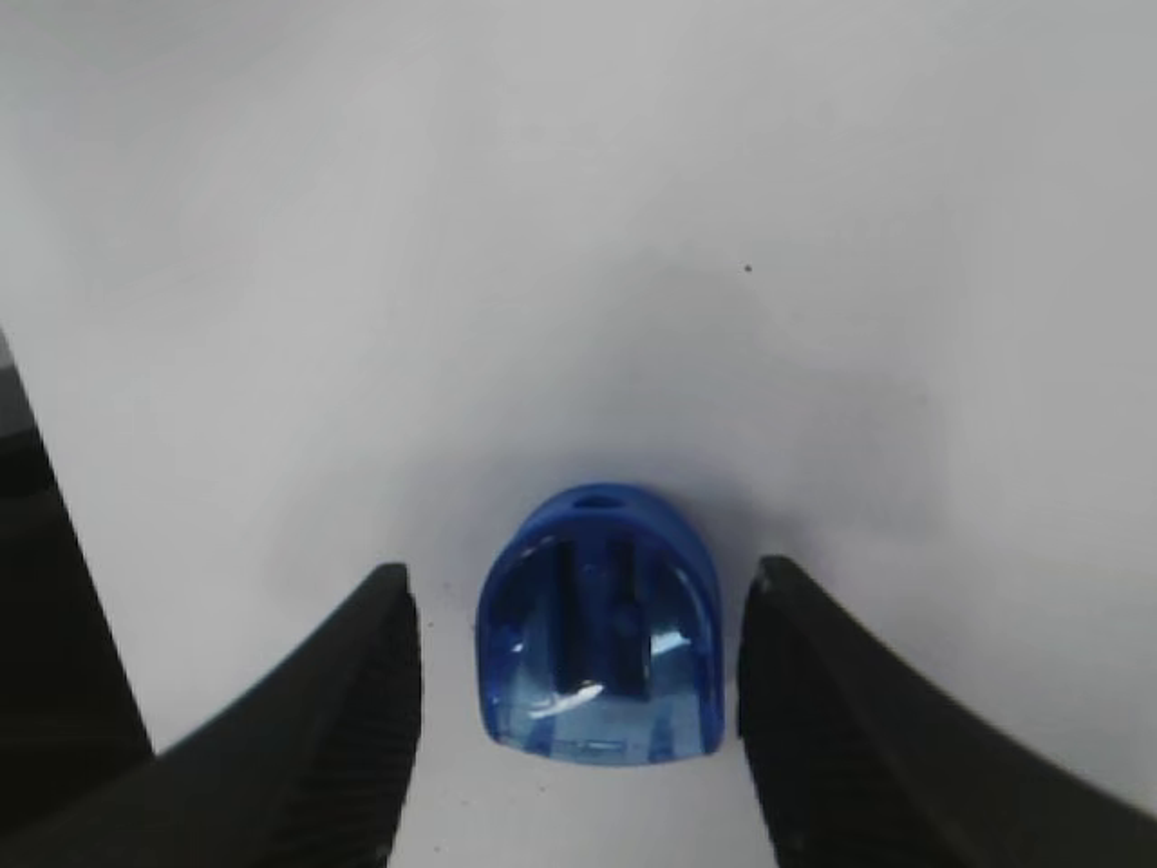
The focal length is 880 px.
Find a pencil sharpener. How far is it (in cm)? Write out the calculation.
Pixel: (601, 626)
Endpoints: (600, 485), (600, 765)
Size in pixels = 765 - 485 = 280 px
True size ~ 4.2 cm
Distance = focal length * true size / size in pixels = 880 * 4.2 / 280 = 13.2 cm
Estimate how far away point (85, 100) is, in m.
0.153
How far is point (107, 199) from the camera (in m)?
0.155
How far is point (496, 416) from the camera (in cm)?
14.6
